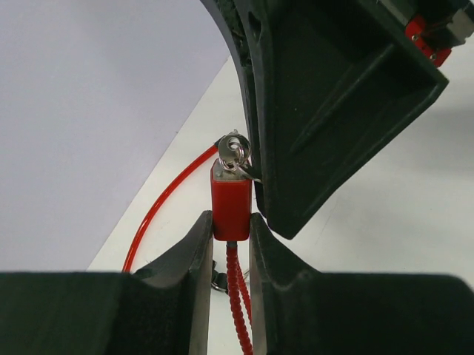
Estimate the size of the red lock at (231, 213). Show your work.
True size ≈ 3.2 cm
Endpoints: (231, 172), (231, 241)
Size in pixels = 241 - 172 = 69 px
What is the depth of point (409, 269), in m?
0.245
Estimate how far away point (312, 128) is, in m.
0.106
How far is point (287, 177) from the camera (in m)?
0.112
